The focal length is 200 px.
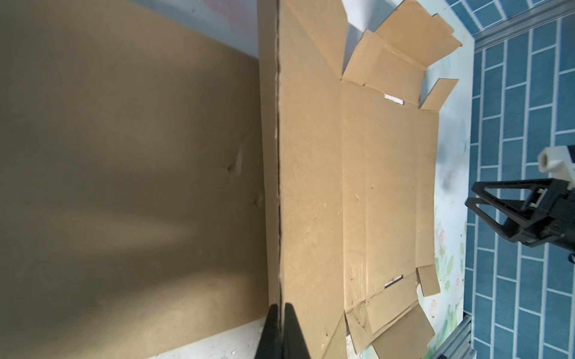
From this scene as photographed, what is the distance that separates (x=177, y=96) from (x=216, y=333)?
172 millimetres

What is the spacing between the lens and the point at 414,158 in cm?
33.3

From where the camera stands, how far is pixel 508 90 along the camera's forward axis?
1.773 feet

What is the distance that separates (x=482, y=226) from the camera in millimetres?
586

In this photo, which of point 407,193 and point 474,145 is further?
point 474,145

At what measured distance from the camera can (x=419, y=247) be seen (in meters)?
0.358

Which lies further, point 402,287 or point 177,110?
point 402,287

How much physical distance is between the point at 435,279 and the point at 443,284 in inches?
5.13

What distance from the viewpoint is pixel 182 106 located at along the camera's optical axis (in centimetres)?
13.4

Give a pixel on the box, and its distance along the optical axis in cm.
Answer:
[373,186], 26.4 cm

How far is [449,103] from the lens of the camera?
0.451m

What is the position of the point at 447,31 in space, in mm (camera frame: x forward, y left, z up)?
(257, -213, 196)

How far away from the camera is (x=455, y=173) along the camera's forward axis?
494 mm

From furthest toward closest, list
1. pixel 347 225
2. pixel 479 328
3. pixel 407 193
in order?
pixel 479 328 > pixel 407 193 > pixel 347 225

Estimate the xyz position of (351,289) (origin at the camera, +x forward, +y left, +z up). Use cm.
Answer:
(24.2, -8.6, -10.5)

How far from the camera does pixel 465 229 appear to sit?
61.4cm

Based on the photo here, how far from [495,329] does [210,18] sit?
0.911 m

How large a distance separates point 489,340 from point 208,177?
876 millimetres
